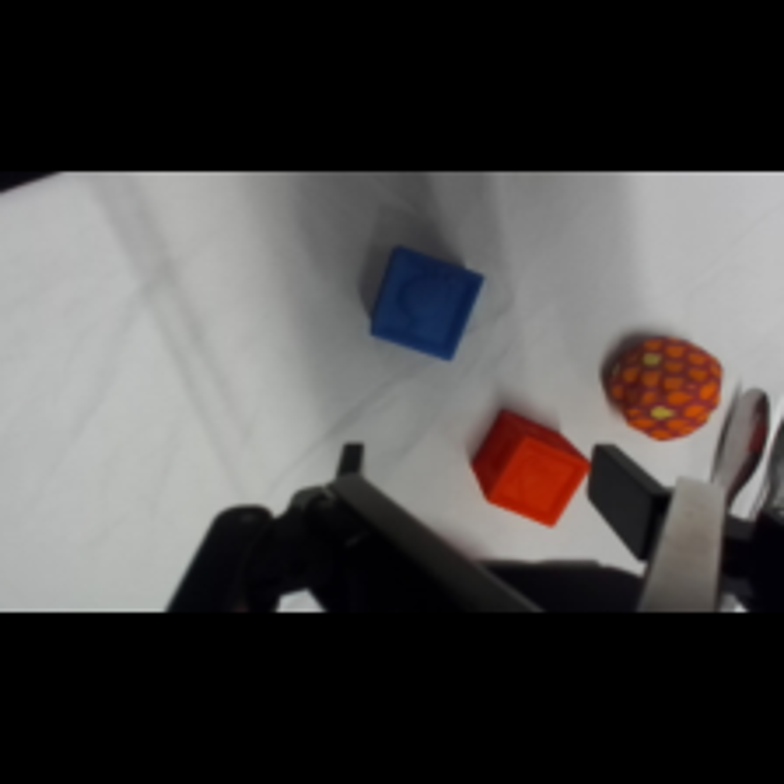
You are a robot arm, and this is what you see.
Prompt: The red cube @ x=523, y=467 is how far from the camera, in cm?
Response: 29.4 centimeters.

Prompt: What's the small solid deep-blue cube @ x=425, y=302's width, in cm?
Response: 5.4 centimeters.

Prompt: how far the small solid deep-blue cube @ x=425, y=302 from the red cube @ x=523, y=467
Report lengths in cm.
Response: 13.3 centimeters.

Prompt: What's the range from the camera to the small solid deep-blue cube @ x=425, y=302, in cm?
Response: 26.0 centimeters.

